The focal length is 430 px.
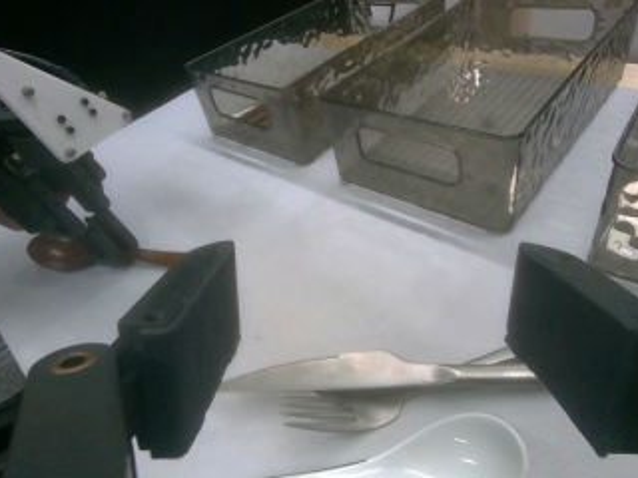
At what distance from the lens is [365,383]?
0.22m

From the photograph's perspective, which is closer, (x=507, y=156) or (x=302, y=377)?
(x=302, y=377)

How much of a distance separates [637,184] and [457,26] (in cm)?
29.8

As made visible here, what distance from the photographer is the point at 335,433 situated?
217mm

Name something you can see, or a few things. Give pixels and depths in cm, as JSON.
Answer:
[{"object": "white spoon", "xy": [431, 451], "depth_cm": 19.2}, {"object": "wooden spoon", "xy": [62, 251], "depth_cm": 34.6}, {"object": "fork", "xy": [337, 413], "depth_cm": 22.1}, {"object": "knife", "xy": [381, 371], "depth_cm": 22.0}]

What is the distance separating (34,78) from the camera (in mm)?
241

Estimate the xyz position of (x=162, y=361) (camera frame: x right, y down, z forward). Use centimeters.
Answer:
(-2.4, 1.9, 6.8)

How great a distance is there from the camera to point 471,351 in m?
0.23

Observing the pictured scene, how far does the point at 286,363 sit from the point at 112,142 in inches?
16.23

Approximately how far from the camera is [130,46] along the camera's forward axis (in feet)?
3.59

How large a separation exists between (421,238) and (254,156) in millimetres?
205

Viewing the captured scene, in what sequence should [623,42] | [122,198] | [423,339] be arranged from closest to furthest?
[423,339]
[623,42]
[122,198]

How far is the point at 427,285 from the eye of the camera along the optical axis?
0.27m

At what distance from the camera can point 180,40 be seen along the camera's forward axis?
1160mm

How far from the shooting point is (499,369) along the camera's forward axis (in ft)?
0.70

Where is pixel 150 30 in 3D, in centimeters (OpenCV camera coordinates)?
(-42.6, -52.8, 110.8)

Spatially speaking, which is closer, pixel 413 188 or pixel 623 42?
pixel 413 188

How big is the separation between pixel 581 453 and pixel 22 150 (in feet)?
1.11
